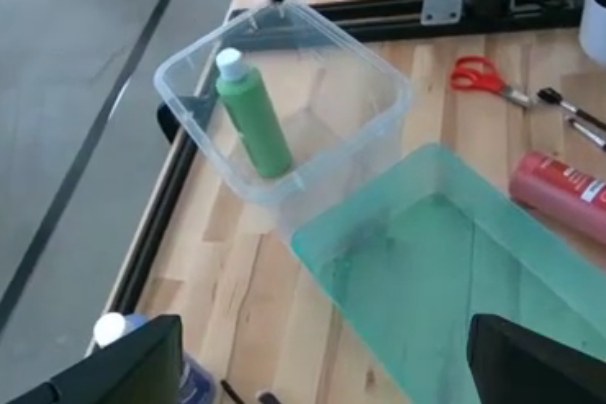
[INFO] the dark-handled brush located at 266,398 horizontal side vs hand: Left.
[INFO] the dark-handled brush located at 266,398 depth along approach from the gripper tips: 33 cm.
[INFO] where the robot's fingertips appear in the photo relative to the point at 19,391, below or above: Above.
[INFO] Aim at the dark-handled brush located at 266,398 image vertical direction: Down.
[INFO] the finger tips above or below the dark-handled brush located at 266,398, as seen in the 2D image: Above.
